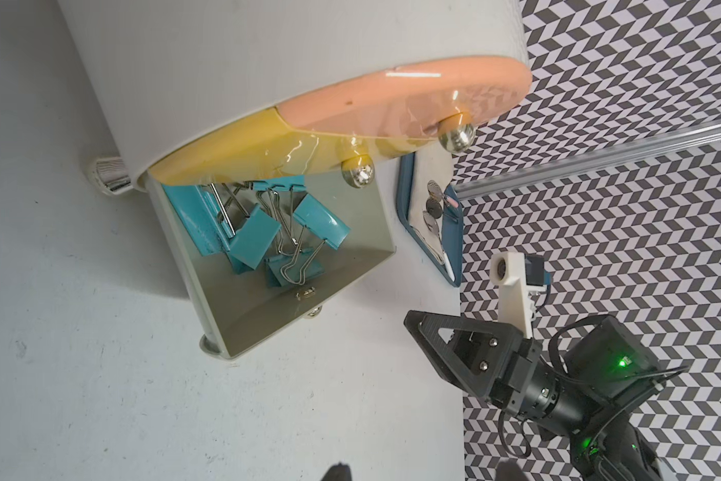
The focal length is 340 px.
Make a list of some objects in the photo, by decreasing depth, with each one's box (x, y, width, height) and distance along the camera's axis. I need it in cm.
- blue tray: [396, 153, 67, 134], 83.0 cm
- teal binder clip: [247, 175, 58, 17], 32.5 cm
- teal binder clip: [266, 248, 58, 39], 30.6 cm
- teal binder clip: [229, 207, 52, 62], 28.2 cm
- teal binder clip: [162, 185, 65, 71], 24.2 cm

